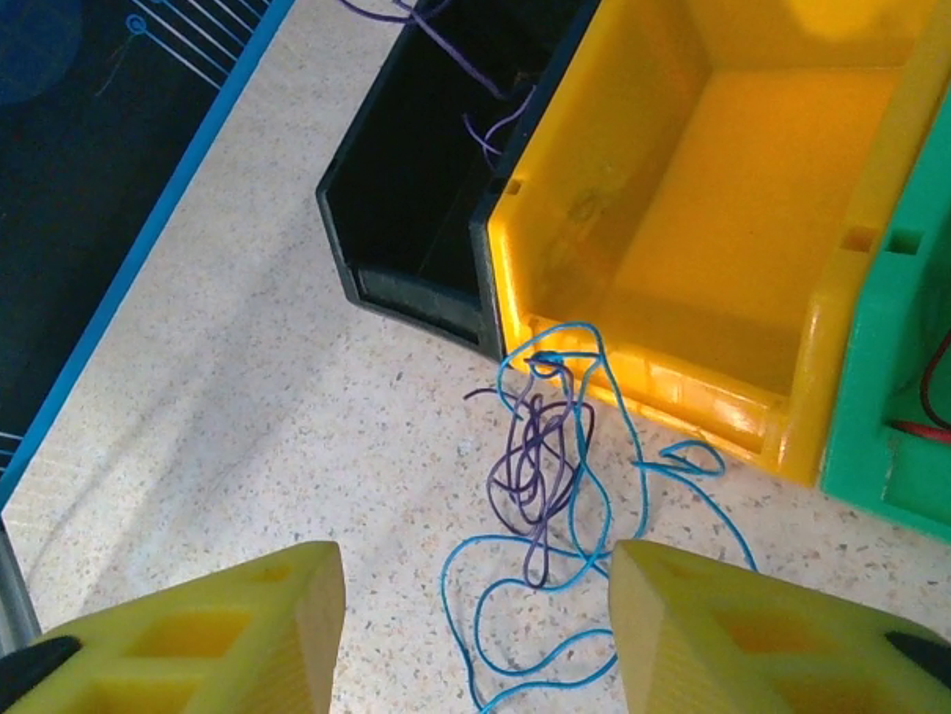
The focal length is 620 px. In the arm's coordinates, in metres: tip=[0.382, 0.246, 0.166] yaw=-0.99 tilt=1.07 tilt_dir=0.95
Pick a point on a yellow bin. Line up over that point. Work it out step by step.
Yellow bin: at (703, 191)
Going straight down, the gripper lands at: (725, 627)
Error right in the image: about 0.027 m, after correcting for the viewing angle (in raw pixels, the point is left of the landing spot)
Error up in the image: about 0.171 m
Image right, in the arm's axes = (cos(yaw), sin(yaw)) = (cos(-0.99), sin(-0.99)) = (0.549, -0.836)
Image up, in the arm's axes = (-sin(yaw), cos(yaw)) = (0.836, 0.549)
Move = error right * image right + error up * image up = 0.027 * (0.549, -0.836) + 0.171 * (0.836, 0.549) = (0.158, 0.071) m
Target = tip + move = (0.382, 0.246) + (0.158, 0.071) = (0.540, 0.317) m
Length of the move = sqrt(0.158^2 + 0.071^2) = 0.173 m
Lined up before moving (within 0.02 m)? 0.173 >= 0.02, so no
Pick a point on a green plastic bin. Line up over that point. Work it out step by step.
Green plastic bin: at (895, 474)
Going straight down, the gripper lands at: (725, 627)
Error right in the image: about 0.060 m
Error up in the image: about 0.031 m
Image right, in the arm's axes = (cos(yaw), sin(yaw)) = (cos(-0.99), sin(-0.99)) = (0.549, -0.836)
Image up, in the arm's axes = (-sin(yaw), cos(yaw)) = (0.836, 0.549)
Move = error right * image right + error up * image up = 0.060 * (0.549, -0.836) + 0.031 * (0.836, 0.549) = (0.059, -0.033) m
Target = tip + move = (0.382, 0.246) + (0.059, -0.033) = (0.441, 0.213) m
Length of the move = sqrt(0.059^2 + (-0.033)^2) = 0.068 m
Lined up before moving (within 0.02 m)? 0.068 >= 0.02, so no
